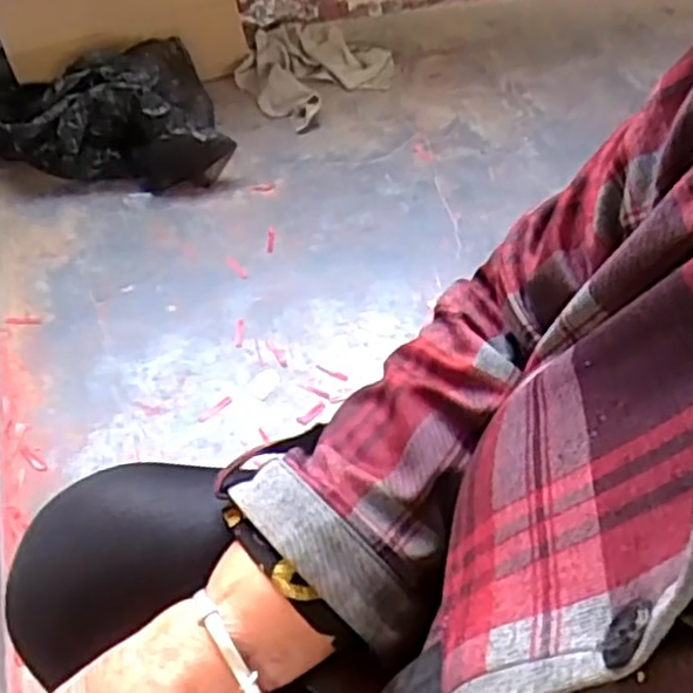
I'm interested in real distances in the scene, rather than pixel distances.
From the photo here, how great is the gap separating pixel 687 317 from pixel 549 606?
8.8 cm

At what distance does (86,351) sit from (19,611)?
0.719 meters

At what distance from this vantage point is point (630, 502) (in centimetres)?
21.3

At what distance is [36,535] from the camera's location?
0.419 meters

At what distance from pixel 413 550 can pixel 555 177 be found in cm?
111.3

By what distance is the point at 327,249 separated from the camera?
123.3cm

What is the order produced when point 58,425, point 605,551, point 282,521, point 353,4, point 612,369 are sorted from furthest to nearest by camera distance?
1. point 353,4
2. point 58,425
3. point 282,521
4. point 612,369
5. point 605,551

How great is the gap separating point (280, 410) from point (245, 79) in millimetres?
803

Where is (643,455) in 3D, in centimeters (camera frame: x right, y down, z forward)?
(8.0, 2.9, 21.5)

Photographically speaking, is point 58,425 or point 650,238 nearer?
point 650,238

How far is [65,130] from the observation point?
1.253 metres

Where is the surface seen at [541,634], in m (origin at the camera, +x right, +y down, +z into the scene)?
(0.052, 0.078, 0.219)

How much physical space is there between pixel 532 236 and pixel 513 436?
120 mm

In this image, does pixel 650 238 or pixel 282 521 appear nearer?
pixel 650 238

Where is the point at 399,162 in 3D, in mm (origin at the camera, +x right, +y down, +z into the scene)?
(92, -324, 1377)

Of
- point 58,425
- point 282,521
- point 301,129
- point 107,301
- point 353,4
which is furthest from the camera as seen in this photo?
point 353,4

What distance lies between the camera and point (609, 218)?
0.291 m

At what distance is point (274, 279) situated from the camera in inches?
46.36

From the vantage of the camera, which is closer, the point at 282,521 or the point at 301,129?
the point at 282,521

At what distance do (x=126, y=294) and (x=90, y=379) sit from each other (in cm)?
16.1

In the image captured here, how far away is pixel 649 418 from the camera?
0.220 metres

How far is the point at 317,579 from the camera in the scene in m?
0.337

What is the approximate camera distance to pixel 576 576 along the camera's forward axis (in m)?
0.219
